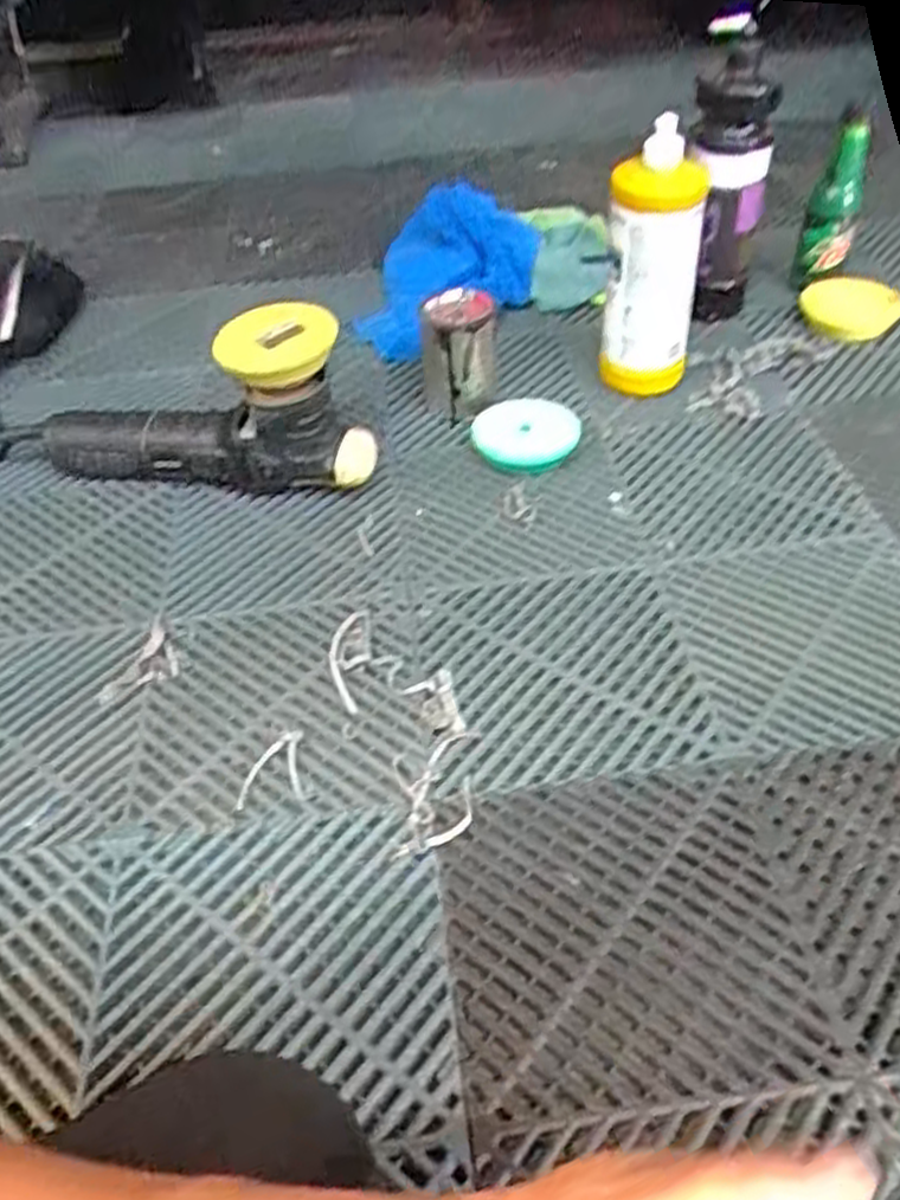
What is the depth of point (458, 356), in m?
0.881
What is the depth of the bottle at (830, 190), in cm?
100.8
